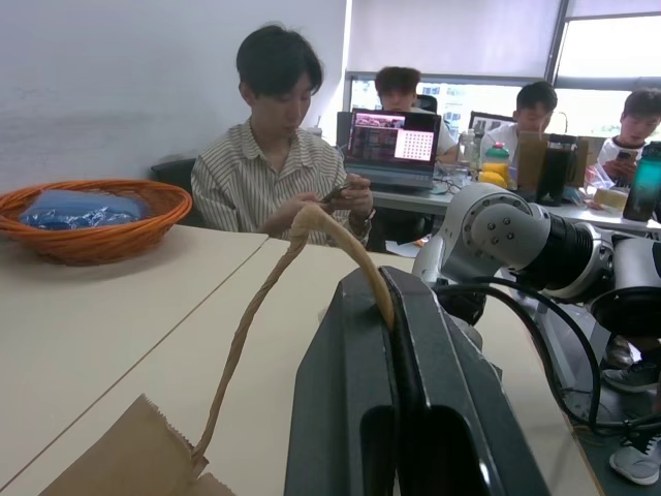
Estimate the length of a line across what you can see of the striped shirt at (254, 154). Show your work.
Physical span ≈ 21.7 cm
Edge pixels: (239, 125), (280, 205)
Span in the image = √((280 − 239)² + (205 − 125)²) = 90 px
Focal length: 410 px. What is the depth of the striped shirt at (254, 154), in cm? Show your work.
Depth = focal length × physical span / span in the image = 410 × 21.7 / 90 = 98.9 cm
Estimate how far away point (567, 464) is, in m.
0.32
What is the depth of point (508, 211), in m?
0.31
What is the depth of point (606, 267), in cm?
30.6
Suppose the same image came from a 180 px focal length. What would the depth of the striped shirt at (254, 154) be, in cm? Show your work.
Depth = focal length × physical span / span in the image = 180 × 21.7 / 90 = 43.4 cm
